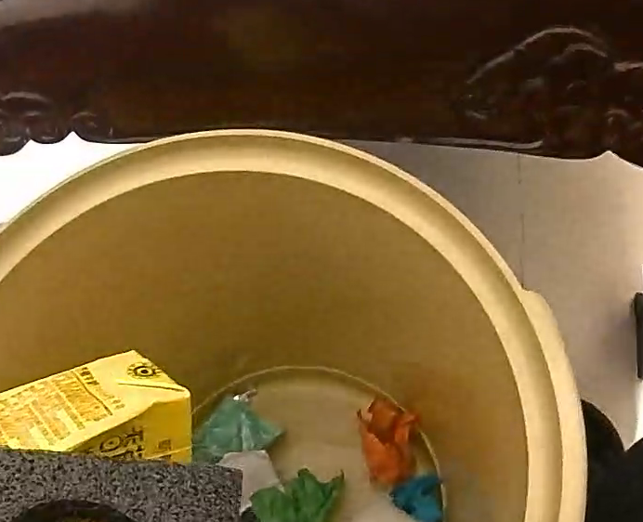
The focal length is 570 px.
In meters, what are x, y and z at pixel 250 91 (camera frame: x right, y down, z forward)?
(-0.026, -0.070, 0.226)

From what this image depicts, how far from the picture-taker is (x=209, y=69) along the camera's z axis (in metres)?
0.221

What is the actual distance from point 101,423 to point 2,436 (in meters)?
0.031

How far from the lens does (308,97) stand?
0.731ft

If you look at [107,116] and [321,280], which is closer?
[107,116]

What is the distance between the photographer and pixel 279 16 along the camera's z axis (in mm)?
200

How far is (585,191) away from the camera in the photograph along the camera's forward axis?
0.496 m

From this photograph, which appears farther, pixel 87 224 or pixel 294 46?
pixel 87 224

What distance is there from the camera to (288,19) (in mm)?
200

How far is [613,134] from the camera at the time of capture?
7.84 inches

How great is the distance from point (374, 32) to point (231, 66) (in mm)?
59

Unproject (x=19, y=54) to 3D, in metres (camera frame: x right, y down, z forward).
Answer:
(-0.128, -0.102, 0.224)

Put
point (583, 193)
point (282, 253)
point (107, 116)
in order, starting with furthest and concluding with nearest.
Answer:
1. point (583, 193)
2. point (282, 253)
3. point (107, 116)

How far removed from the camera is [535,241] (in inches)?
18.96

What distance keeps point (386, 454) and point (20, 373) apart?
24.7cm

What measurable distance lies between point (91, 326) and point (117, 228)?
73 millimetres

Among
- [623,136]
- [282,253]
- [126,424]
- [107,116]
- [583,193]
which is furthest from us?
[583,193]

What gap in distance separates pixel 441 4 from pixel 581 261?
0.346 m

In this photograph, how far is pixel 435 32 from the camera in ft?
0.632

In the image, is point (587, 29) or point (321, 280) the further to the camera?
point (321, 280)

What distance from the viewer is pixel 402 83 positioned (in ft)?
0.689

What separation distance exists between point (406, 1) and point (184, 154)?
11.8 centimetres

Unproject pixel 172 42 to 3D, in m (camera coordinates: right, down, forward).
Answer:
(-0.054, -0.090, 0.214)
